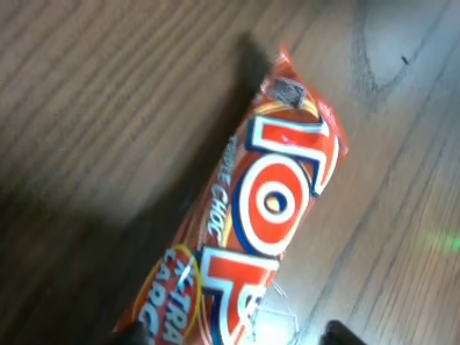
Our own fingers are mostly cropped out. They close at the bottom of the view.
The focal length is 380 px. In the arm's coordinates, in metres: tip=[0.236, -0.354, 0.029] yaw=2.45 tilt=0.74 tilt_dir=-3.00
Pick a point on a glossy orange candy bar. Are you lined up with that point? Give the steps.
Glossy orange candy bar: pixel (271, 207)
Where the gripper would land if it went straight down: (207, 330)
Error right in the picture ≈ 0.020 m
Error up in the picture ≈ 0.034 m
Picture right, in the arm's axes = (cos(yaw), sin(yaw)) = (cos(2.45), sin(2.45)) = (-0.770, 0.638)
Picture up, in the arm's axes = (-sin(yaw), cos(yaw)) = (-0.638, -0.770)
Move = error right × picture right + error up × picture up = 0.020 × (-0.770, 0.638) + 0.034 × (-0.638, -0.770) = (-0.037, -0.013) m
Target = tip + move = (0.236, -0.354) + (-0.037, -0.013) = (0.199, -0.367) m
Length of the move = √((-0.037)² + (-0.013)²) = 0.039 m
Lined up (within 0.02 m)? 0.039 ≥ 0.02, so no
